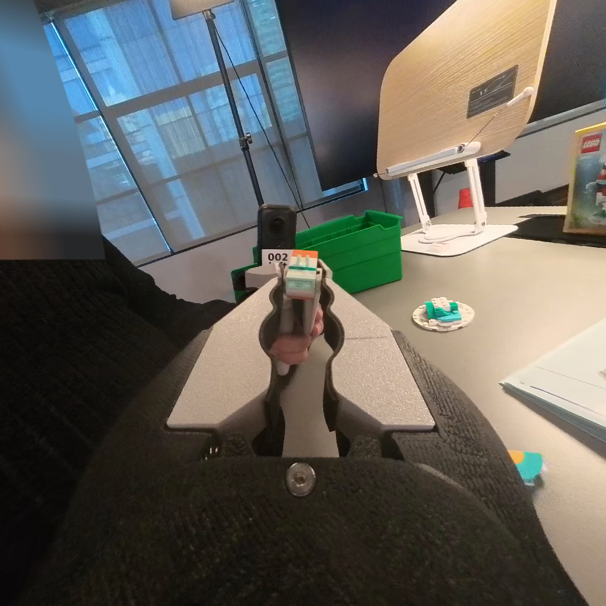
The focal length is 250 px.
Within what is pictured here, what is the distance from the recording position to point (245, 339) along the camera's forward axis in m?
0.091

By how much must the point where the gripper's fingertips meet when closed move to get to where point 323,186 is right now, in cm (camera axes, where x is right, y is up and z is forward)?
(11.4, 64.6, 128.6)

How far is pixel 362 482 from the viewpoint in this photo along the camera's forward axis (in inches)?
1.95

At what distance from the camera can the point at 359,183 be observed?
283.8 centimetres

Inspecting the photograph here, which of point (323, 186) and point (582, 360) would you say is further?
point (323, 186)

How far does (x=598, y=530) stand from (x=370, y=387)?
0.149 metres

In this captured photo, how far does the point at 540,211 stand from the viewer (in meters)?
0.526

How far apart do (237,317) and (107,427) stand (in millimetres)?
167

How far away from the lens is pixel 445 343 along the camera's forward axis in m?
0.259

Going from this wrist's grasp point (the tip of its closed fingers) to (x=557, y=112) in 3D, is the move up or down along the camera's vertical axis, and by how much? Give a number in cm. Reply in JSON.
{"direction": "up", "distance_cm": 105.6}

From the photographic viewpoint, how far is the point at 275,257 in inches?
12.03

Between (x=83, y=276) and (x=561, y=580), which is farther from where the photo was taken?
(x=83, y=276)

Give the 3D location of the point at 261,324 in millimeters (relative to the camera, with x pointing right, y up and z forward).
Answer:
(-16, -8, 97)

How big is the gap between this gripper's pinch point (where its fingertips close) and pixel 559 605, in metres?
0.135

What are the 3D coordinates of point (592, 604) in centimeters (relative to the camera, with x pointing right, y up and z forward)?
(11.5, -11.9, 10.1)

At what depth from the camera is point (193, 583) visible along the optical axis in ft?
0.126

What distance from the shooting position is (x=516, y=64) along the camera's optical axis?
339mm

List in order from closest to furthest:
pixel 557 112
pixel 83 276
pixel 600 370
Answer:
pixel 600 370
pixel 83 276
pixel 557 112

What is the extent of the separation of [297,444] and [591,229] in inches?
19.71

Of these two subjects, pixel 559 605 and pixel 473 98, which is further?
pixel 473 98

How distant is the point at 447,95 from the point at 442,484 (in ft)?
1.955

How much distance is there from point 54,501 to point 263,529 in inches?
7.34

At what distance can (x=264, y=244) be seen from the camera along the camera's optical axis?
0.980ft

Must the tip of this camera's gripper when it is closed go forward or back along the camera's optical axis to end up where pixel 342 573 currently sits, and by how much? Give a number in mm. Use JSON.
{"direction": "back", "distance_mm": 114}

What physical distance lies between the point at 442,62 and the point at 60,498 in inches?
28.19

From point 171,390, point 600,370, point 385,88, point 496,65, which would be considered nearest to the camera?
point 171,390

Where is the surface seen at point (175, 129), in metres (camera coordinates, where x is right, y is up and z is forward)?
(-1.238, 1.677, 2.459)
